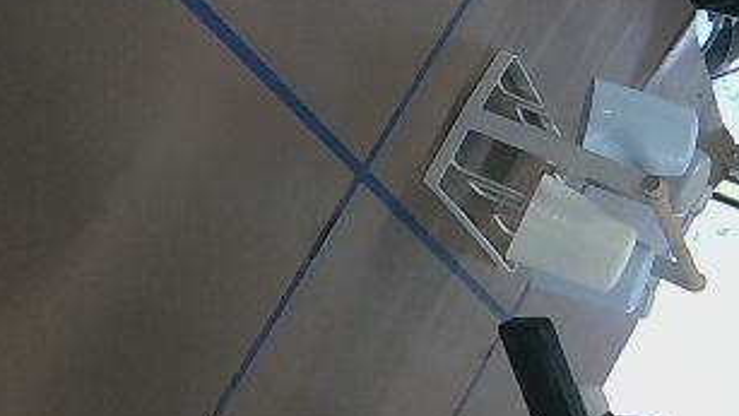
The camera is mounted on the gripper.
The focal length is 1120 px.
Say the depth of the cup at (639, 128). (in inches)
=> 34.6
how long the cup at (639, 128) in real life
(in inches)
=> 3.5
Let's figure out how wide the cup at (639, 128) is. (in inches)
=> 2.2
